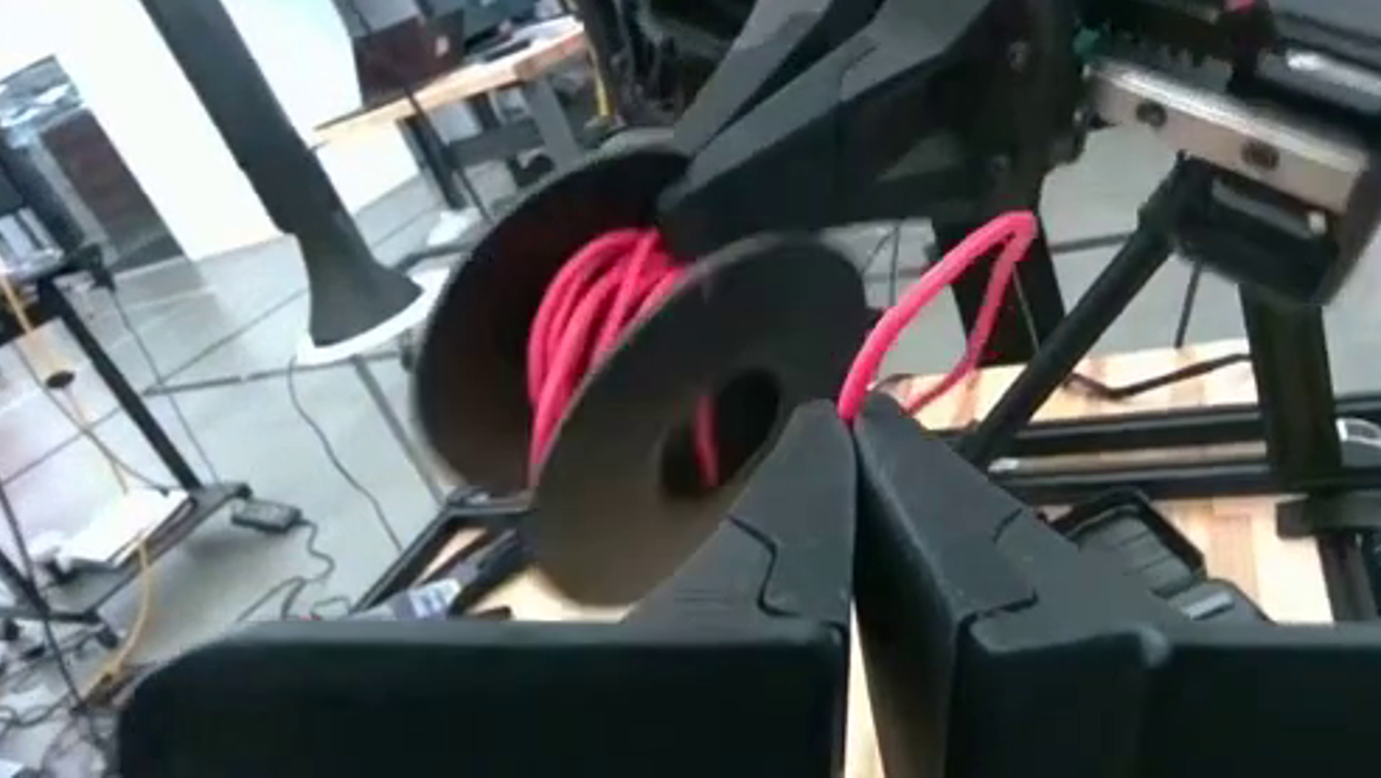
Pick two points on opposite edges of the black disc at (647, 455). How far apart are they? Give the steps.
True size ≈ 6.6 cm
Opposite edges: (546, 569), (831, 251)
Size in pixels = √((831 − 546)² + (569 − 251)²) = 427 px
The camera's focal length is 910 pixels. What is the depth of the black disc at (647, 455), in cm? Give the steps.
Depth = focal length × true size ÷ size in pixels = 910 × 6.6 ÷ 427 = 14.1 cm
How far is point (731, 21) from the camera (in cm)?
24.1
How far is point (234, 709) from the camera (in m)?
0.035
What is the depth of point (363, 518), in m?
2.766
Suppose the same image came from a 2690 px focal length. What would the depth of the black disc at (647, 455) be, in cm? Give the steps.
Depth = focal length × true size ÷ size in pixels = 2690 × 6.6 ÷ 427 = 41.6 cm
